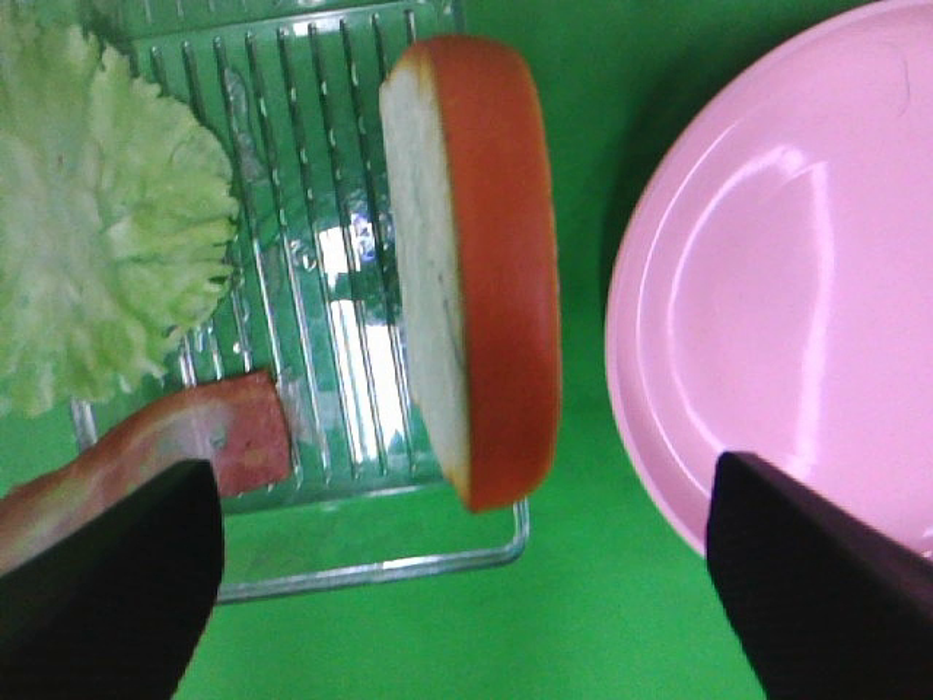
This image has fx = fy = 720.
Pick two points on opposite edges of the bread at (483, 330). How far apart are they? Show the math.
Physical span ≈ 9.4 cm
Endpoints: (455, 35), (500, 507)
Span in pixels = √((500 - 455)² + (507 - 35)²) = 474 px
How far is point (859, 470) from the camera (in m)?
0.273
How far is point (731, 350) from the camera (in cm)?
26.4
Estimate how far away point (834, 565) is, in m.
0.086
